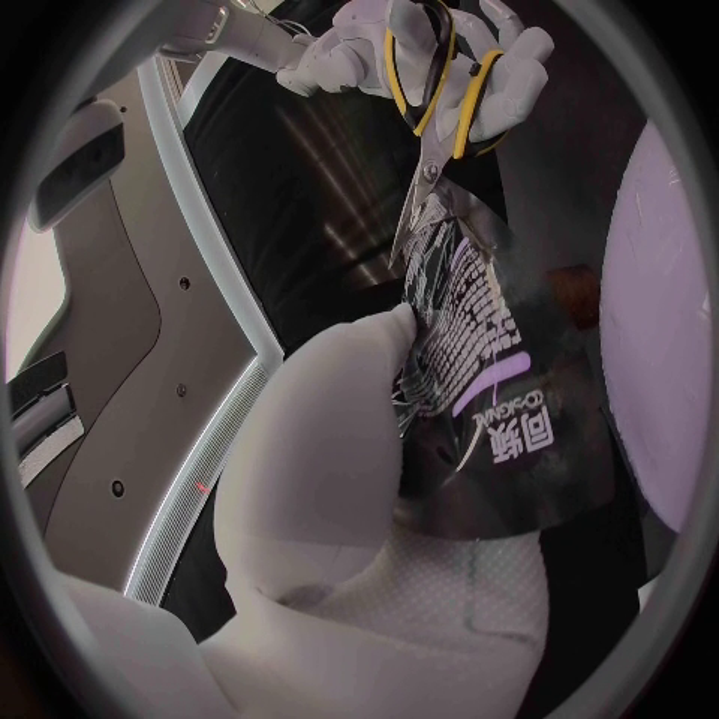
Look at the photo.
Measured from the camera, pixel (313, 279) is 1256 mm away.
Straight-line distance, pixel (216, 442) to pixel (241, 330): 648 mm.
The Euclidean distance from pixel (201, 207) to pixel (313, 279) measures 910 mm.
Measured from the camera, pixel (201, 207) is 963 mm away.
A straight line from pixel (228, 357) to pixel (223, 433) would be 414 mm long.
Seen from the camera, pixel (241, 330) lies at a depth of 1308 mm.
Pixel (216, 442) lies at roughly 1048 mm from the camera.
Seen from the camera, pixel (228, 357) lies at a depth of 1215 mm.
